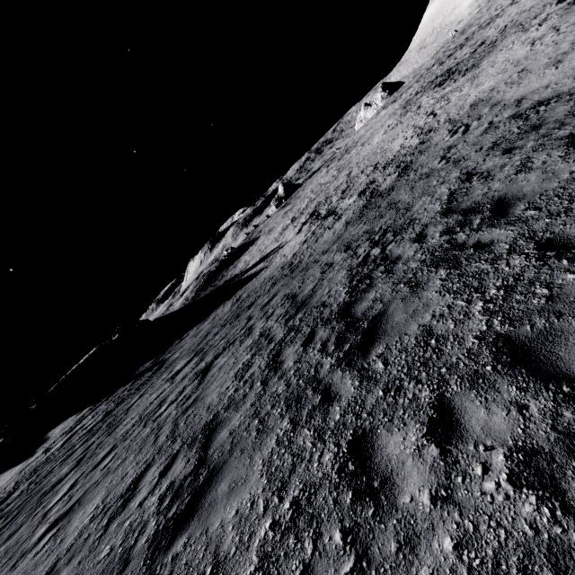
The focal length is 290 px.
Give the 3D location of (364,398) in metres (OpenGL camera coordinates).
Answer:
(1.13, -1.63, -4.21)

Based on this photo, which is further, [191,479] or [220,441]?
[220,441]

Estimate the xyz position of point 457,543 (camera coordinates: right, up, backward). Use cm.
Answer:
(134, -201, -226)

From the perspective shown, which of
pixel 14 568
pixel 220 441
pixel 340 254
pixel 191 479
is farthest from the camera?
pixel 340 254

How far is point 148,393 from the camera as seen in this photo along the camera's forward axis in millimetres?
13094

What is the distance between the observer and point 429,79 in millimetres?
45156

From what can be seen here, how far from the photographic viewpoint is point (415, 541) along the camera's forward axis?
2.44 m

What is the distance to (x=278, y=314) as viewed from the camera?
34.4 ft

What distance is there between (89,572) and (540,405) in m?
7.25

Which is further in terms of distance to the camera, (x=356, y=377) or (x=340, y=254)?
(x=340, y=254)

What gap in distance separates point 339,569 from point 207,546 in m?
2.11

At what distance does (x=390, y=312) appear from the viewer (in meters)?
5.72

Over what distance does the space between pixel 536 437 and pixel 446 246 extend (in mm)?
4798

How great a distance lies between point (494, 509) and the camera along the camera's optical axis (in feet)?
7.50

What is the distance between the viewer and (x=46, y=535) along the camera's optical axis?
7.32 metres

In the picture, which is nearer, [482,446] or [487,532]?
[487,532]

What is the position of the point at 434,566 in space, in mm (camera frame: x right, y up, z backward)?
(1142, -2168, -2234)

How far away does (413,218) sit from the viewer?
30.8ft

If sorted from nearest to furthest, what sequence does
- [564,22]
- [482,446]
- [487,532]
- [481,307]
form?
[487,532]
[482,446]
[481,307]
[564,22]

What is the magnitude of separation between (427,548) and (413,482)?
533 mm

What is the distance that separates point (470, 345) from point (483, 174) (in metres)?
7.03

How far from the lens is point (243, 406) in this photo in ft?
20.8

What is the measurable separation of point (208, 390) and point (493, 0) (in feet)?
345
